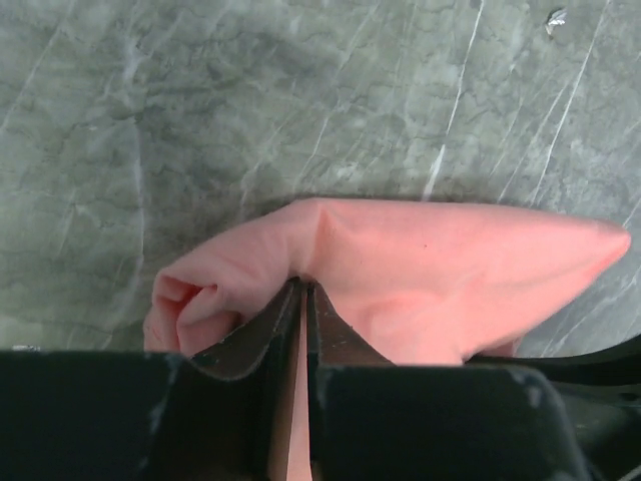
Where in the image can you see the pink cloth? (421, 261)
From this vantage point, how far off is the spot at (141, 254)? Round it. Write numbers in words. five inches
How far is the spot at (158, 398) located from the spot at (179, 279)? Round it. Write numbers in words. four inches
